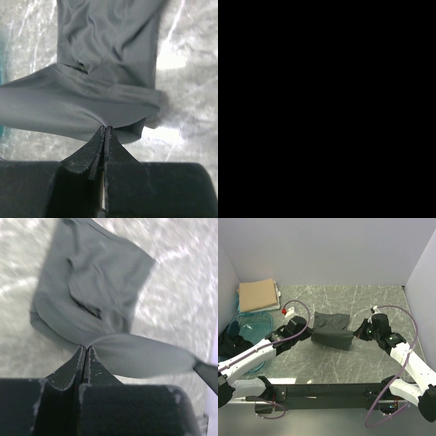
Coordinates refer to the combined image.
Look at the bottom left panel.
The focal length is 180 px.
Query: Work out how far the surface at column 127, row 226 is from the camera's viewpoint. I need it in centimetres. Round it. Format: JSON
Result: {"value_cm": 38}
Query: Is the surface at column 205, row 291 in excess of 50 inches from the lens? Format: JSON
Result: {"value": false}
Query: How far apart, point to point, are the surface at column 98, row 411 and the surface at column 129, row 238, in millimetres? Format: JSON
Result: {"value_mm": 410}
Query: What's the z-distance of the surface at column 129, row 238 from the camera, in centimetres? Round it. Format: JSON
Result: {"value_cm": 38}
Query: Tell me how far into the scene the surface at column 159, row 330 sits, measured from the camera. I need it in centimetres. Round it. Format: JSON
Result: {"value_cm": 47}
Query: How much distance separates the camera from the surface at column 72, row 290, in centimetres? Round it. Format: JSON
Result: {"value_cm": 30}
